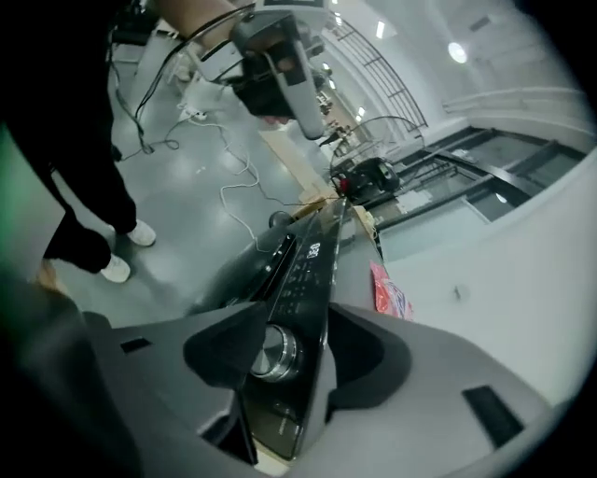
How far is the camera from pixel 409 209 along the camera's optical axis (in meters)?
1.685

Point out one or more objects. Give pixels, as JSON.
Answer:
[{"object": "dial", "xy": [270, 353]}]

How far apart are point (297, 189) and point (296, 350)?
2.006m

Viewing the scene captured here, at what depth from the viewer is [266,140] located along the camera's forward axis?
1.855 meters

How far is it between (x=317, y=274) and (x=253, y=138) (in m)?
2.087

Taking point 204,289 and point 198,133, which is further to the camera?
point 198,133

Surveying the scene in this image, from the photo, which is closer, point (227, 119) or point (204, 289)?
point (204, 289)

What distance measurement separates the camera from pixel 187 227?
790 mm

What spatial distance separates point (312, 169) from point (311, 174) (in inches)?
8.55

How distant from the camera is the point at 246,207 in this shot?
121.6 cm

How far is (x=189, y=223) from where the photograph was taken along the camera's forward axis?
31.92 inches

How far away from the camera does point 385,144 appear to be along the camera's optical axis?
149.37 inches

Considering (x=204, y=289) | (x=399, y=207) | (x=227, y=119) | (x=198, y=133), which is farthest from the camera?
(x=399, y=207)

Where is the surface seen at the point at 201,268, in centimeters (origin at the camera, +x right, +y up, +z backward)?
(-62.2, -20.8, -78.2)

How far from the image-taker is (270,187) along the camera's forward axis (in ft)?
5.133

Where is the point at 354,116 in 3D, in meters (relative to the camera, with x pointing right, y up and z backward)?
(1.877, 4.046, -3.717)

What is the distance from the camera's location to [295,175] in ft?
6.840

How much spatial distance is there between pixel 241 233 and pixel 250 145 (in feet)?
4.015
